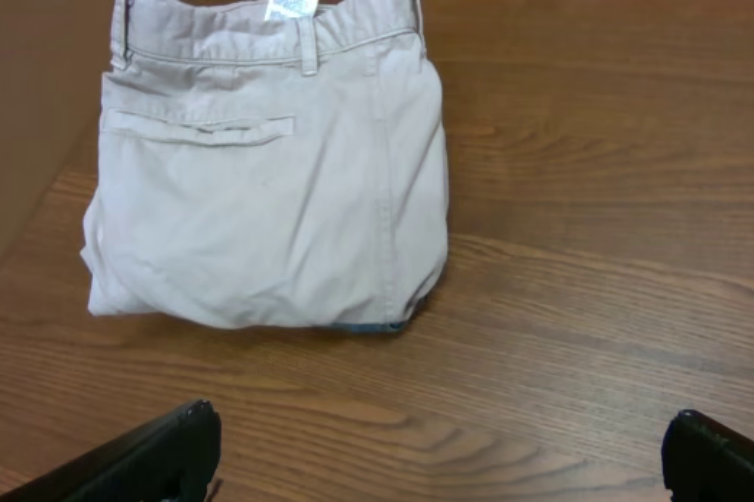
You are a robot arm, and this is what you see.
**Question:** Would the gripper still be short of the shorts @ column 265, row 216 after advancing 400mm in the direction it points?
**Answer:** No.

**Question:** left or right of the gripper, the shorts?
**Answer:** left

